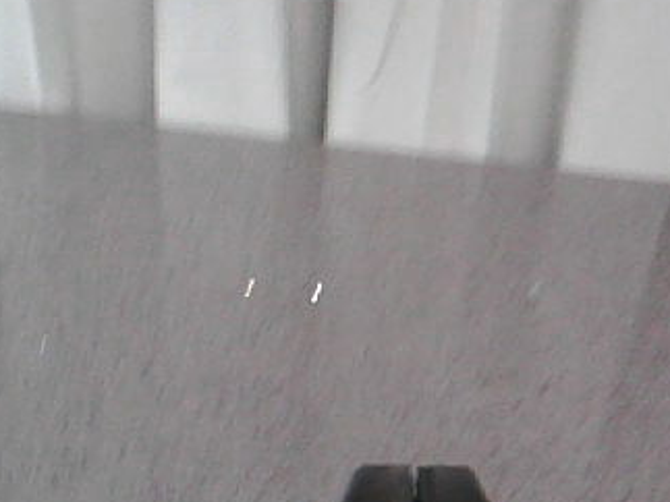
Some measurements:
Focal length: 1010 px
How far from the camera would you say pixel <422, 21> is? Roughly 73.9 centimetres
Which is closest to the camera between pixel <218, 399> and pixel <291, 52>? Pixel <218, 399>
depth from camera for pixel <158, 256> Roughly 61.0 centimetres
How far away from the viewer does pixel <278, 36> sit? Roughly 78.4 centimetres
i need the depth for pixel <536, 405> Roughly 49.6 centimetres
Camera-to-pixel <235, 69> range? Roughly 80.4 centimetres
